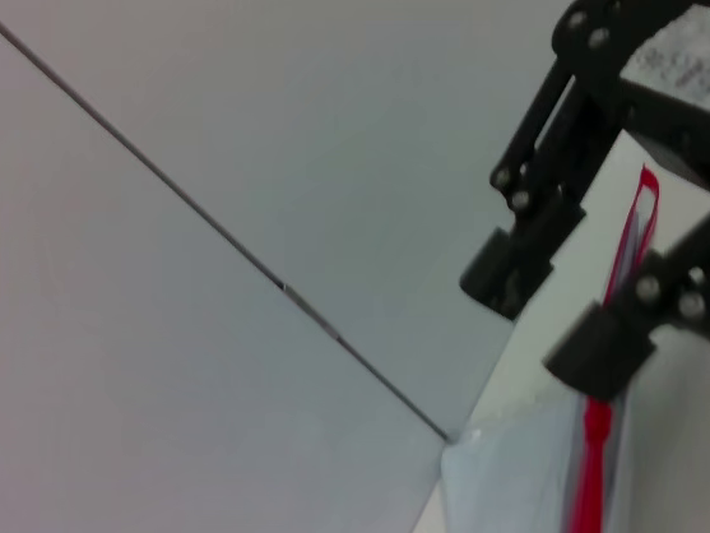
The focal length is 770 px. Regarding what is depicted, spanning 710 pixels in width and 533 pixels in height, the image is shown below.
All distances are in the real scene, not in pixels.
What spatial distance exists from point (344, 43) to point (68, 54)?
14.8 centimetres

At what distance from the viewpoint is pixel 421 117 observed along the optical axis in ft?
1.498

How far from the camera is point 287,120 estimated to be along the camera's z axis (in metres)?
0.400

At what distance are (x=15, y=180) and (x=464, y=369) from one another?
28.0 cm

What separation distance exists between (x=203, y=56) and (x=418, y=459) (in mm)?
255

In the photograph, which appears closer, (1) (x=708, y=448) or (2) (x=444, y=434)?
(1) (x=708, y=448)

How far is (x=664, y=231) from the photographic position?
1.586ft

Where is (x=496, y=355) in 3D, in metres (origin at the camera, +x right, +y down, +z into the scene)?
(0.091, 0.057, 0.499)

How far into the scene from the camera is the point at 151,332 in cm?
35.7

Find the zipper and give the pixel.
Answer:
(588, 489)

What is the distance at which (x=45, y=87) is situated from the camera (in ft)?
1.080

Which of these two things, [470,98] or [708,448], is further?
[470,98]

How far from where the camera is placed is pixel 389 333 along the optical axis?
0.443 m

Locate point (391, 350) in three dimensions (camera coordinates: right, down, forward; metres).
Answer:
(0.021, 0.048, 0.444)

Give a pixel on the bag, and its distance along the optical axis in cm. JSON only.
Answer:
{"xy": [507, 503], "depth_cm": 41.9}

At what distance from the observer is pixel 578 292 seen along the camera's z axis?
49.8cm

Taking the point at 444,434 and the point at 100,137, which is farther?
the point at 444,434

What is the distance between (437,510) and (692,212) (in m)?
0.237

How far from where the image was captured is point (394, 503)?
446mm
